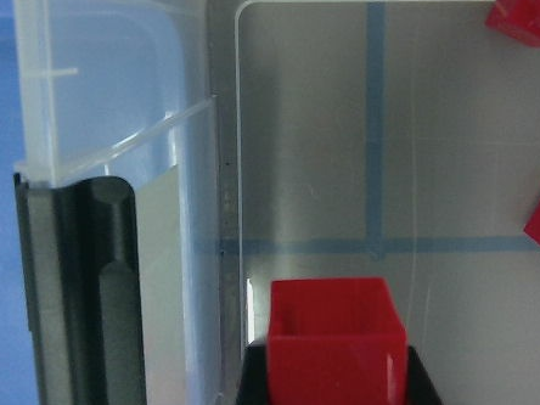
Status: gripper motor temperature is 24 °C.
Question: From where this photo was taken, how far away is point (416,398), in cm?
Answer: 12.8

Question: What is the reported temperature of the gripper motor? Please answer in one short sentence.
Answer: The gripper motor temperature is 24 °C.

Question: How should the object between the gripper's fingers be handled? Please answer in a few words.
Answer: Grip it firmly by opposite sides

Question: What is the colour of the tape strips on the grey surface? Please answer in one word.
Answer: Blue

Question: which of the red block @ (330,359) and point (460,184) does the camera see from farther away
Answer: point (460,184)

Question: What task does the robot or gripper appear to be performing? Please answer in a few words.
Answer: Picking up or placing blocks

Question: Quick one: depth of point (358,153), in cm?
Answer: 32.8

Question: Which has the larger depth value, point (423,145) or point (58,388)?
Answer: point (423,145)

